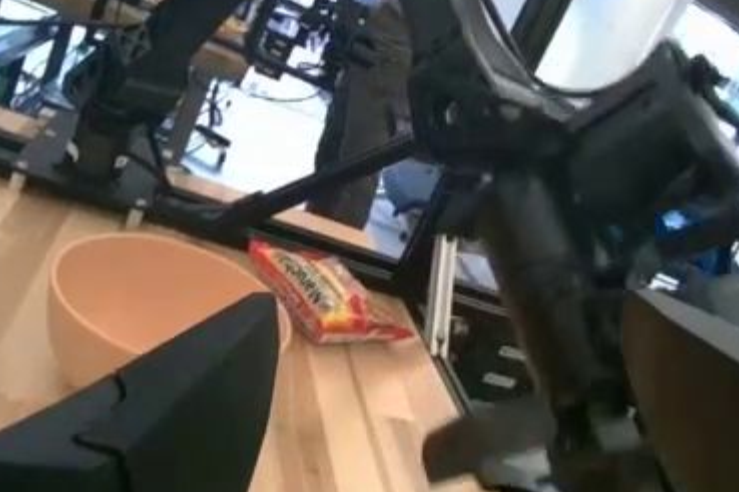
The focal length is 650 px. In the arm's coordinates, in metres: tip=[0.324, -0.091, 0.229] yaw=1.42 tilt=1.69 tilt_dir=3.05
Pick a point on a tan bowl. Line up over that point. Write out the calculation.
Tan bowl: at (139, 285)
Where the gripper would land: below the image
Offset right in the image ≈ -0.134 m
Offset up in the image ≈ 0.324 m
Image right, in the arm's axes = (cos(yaw), sin(yaw)) = (cos(1.42), sin(1.42)) = (0.150, 0.989)
Image up, in the arm's axes = (-sin(yaw), cos(yaw)) = (-0.989, 0.150)
Move = offset right × image right + offset up × image up = -0.134 × (0.150, 0.989) + 0.324 × (-0.989, 0.150) = (-0.341, -0.084) m
Target = tip + move = (0.324, -0.091) + (-0.341, -0.084) = (-0.017, -0.175) m
Length of the move = √((-0.341)² + (-0.084)²) = 0.351 m
Lined up to begin with (within 0.02 m)? 0.351 ≥ 0.02, so no
